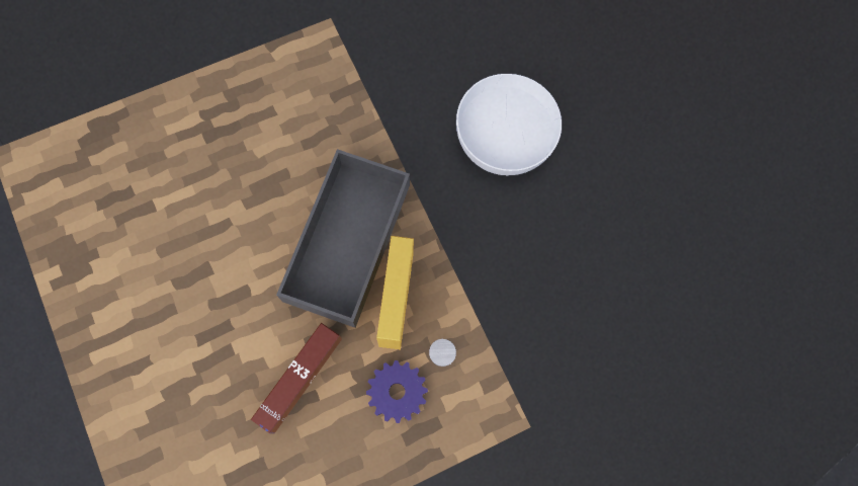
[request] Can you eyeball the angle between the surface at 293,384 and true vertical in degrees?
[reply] 90°.
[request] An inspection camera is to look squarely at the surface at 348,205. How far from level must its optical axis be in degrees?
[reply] 90°.
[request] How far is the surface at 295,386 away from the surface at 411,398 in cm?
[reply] 10 cm.
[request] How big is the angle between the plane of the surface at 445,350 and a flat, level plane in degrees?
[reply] 0°.
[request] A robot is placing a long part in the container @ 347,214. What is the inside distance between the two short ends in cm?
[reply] 14 cm.
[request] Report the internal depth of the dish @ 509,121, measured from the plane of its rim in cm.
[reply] 2 cm.
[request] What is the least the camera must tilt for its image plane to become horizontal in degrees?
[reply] 15°.
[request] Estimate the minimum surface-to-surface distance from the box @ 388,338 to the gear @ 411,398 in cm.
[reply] 1 cm.
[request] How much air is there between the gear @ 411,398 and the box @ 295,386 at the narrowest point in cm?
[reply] 4 cm.
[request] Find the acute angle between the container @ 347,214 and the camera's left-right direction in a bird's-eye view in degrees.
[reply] 71°.
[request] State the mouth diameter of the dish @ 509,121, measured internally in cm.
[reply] 10 cm.
